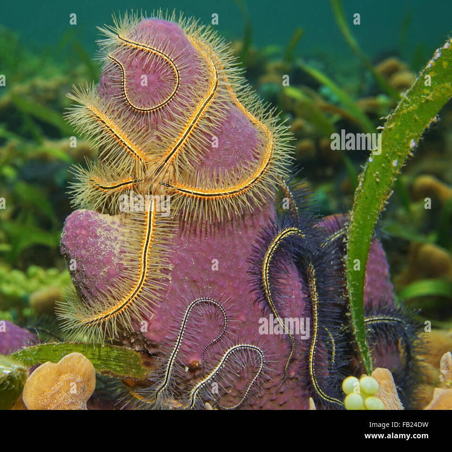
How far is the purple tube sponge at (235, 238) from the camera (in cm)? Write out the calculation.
Edges: (189, 19), (189, 409)
True size ≈ 19.1 cm
Size in the image = 409 - 19 = 390 px
Focal length ≈ 990 px
Depth = focal length * true size / size in the image = 990 * 19.1 / 390 = 48.5 cm
